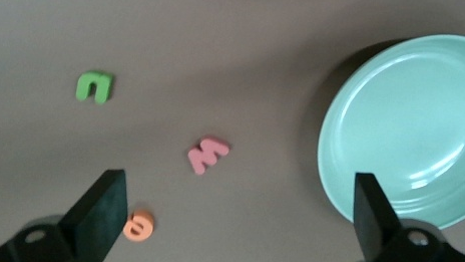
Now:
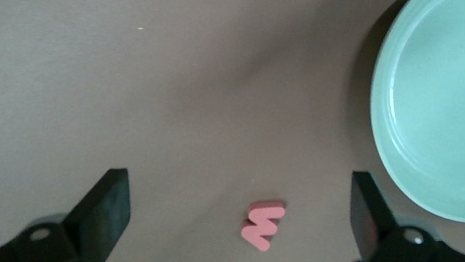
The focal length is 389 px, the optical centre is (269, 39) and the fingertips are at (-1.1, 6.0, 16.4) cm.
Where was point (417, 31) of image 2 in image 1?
[381, 74]
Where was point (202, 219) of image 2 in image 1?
[165, 128]
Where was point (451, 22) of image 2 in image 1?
[408, 78]
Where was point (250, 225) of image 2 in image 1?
[198, 150]
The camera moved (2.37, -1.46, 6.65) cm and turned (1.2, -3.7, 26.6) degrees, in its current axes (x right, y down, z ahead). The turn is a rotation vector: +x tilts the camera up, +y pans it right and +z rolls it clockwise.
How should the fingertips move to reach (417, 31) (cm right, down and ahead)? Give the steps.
In image 1: (381, 74)
Lens distortion: small
Corrected for the turn = (381, 74) rotated by (-1.2, 3.7, -26.6) degrees = (414, 22)
Parallax in y = 22 - 31 = -9 px, too small to triangulate
Estimated depth ≈ 26.3 cm
Right of the camera = (x - centre x) × depth / focal length = (417 - 269) × 26.3 / 389 = 10.0 cm
Down from the camera = (y - centre y) × depth / focal length = (31 - 39) × 26.3 / 389 = -0.5 cm
Offset = (right, down, depth) - fingertips = (10.0, -0.5, 26.3) - (-1.1, 6.0, 16.4) = (11.1, -6.5, 9.9) cm
Would closing now pinch that exact spot? no
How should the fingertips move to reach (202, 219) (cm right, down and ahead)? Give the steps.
In image 1: (165, 128)
Lens distortion: small
Corrected for the turn = (165, 128) rotated by (-1.2, 3.7, -26.6) degrees = (242, 167)
Parallax in y = 167 - 219 = -52 px
Pixels from centre = 167 - 39 = 128 px
Depth = (focal length × move down - pixels from centre × move ahead) / parallax = (389 × (-1.46) - 128 × 6.65) / (-52) = (-567.94 - 851.2) / (-52) = -1419.14 / (-52) = 27.3 cm
Right of the camera = (x - centre x) × depth / focal length = (202 - 269) × 27.3 / 389 = -4.7 cm
Down from the camera = (y - centre y) × depth / focal length = (219 - 39) × 27.3 / 389 = 12.6 cm
Offset = (right, down, depth) - fingertips = (-4.7, 12.6, 27.3) - (-1.1, 6.0, 16.4) = (-3.6, 6.6, 10.9) cm
Would closing now pinch that exact spot? no
